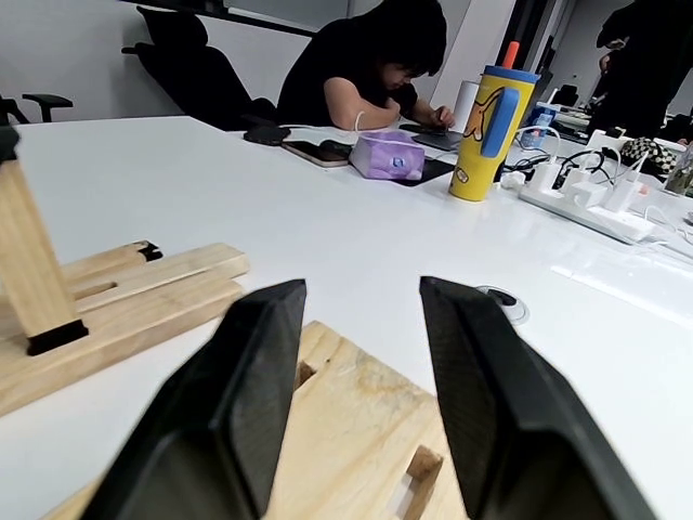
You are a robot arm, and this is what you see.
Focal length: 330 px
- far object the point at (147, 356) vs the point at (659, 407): The point at (659, 407)
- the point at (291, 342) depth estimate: 8.6 centimeters
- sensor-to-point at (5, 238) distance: 15.2 centimeters
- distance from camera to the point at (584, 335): 30.9 centimeters
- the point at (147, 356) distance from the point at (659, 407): 37.0 centimeters
